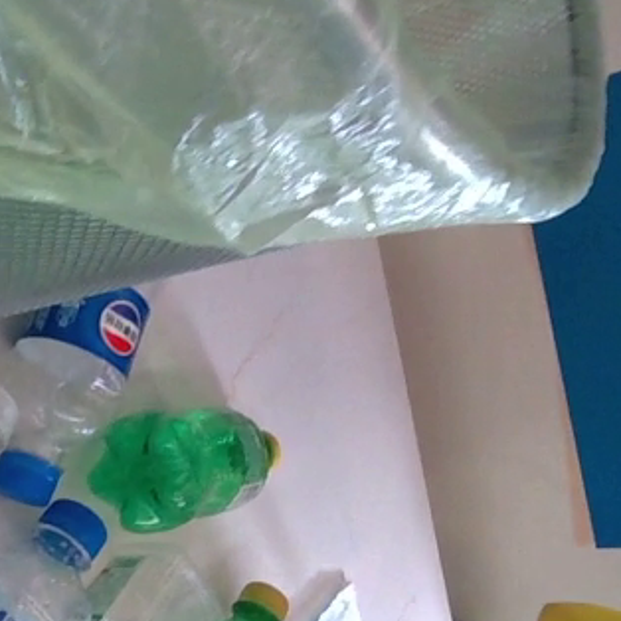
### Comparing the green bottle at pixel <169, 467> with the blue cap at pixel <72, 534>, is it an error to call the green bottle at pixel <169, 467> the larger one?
no

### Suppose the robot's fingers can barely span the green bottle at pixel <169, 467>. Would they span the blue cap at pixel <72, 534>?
yes

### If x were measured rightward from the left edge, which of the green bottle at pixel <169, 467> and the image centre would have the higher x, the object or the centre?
the centre

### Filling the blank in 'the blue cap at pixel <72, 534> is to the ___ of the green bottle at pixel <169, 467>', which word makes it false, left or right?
right

